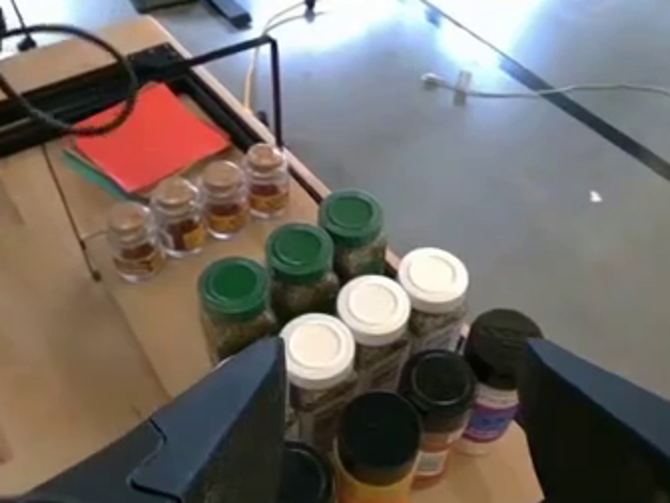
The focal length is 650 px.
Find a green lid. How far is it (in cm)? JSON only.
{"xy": [300, 244], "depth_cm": 42.0}
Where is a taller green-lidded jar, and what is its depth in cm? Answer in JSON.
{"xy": [353, 220], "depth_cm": 43.8}
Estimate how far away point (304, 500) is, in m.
0.31
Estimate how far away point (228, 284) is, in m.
0.40
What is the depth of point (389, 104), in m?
2.14
